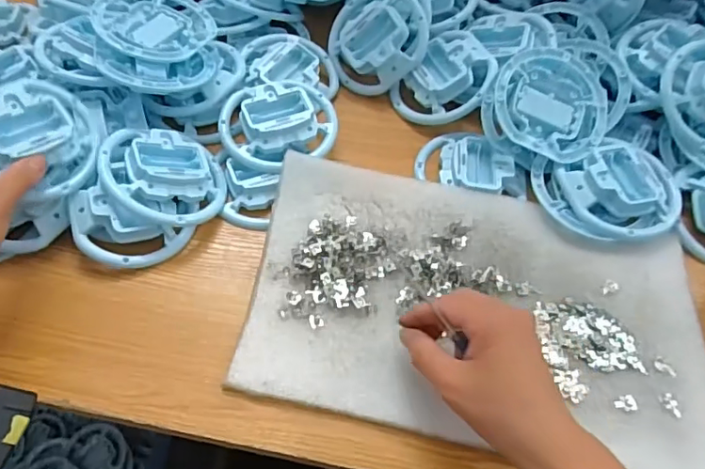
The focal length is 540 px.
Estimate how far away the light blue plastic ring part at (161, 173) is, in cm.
43.5
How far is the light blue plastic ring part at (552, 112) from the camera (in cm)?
47.4
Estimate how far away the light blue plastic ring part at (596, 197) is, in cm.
45.3
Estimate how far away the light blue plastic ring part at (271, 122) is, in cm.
47.3
